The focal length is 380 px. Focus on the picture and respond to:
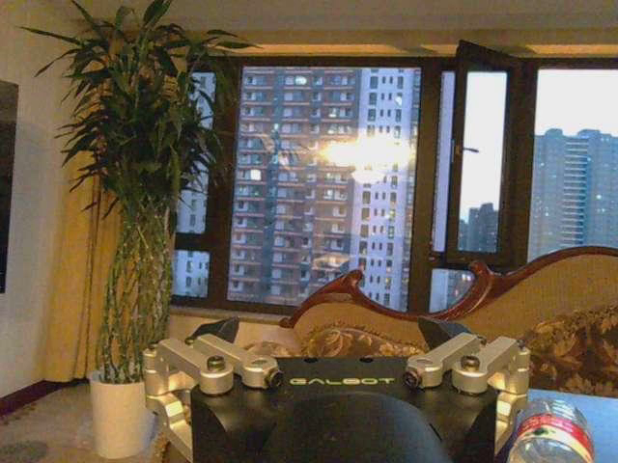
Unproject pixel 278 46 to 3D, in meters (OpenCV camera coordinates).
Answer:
(-0.189, -1.107, 2.229)

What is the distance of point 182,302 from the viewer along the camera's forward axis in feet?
7.76

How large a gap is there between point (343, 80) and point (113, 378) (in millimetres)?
1995

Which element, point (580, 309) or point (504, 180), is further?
point (504, 180)

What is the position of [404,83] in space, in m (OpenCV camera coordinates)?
(0.564, -0.925, 2.311)

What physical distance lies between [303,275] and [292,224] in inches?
12.66

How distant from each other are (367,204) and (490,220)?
721 mm

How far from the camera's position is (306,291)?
7.645 ft

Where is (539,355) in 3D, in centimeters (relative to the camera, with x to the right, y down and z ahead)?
(80.0, 41.9, 133.3)

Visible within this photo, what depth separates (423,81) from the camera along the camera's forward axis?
2300mm

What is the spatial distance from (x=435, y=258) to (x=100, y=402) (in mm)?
1824

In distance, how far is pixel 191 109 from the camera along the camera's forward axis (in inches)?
63.83

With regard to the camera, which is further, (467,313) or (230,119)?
(230,119)

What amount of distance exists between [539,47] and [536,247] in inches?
44.51

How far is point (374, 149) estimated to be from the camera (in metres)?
2.33

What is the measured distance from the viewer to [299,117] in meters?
2.36

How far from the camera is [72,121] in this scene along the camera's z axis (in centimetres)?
192.6

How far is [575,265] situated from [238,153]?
1847 mm

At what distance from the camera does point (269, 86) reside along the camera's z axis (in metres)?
2.37

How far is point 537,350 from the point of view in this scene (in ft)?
4.42

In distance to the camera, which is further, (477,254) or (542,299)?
(477,254)
